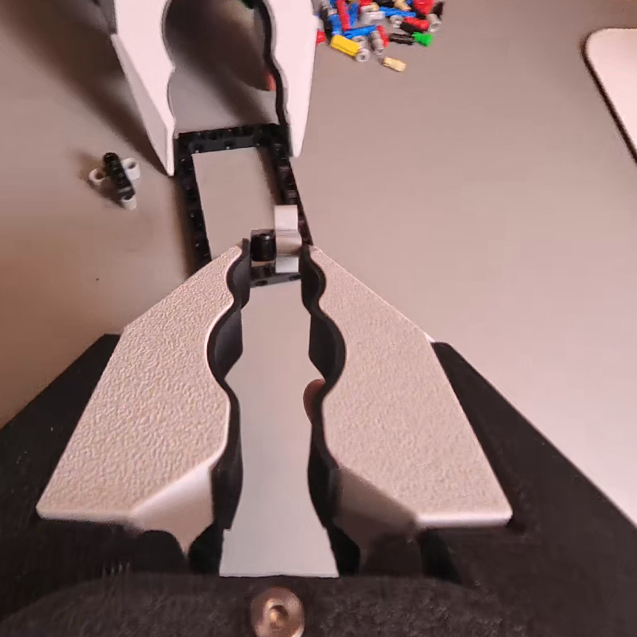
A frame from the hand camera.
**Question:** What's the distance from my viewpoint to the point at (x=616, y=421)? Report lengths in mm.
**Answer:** 228 millimetres

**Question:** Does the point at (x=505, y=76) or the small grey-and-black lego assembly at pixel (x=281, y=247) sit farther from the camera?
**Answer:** the point at (x=505, y=76)

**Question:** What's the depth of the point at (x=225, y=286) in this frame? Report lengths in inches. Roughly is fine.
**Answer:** 4 inches

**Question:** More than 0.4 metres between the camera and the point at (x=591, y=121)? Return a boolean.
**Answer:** false

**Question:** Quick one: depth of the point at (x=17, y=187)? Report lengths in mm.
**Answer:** 209 millimetres

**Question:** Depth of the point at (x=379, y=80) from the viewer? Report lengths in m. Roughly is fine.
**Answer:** 0.28 metres

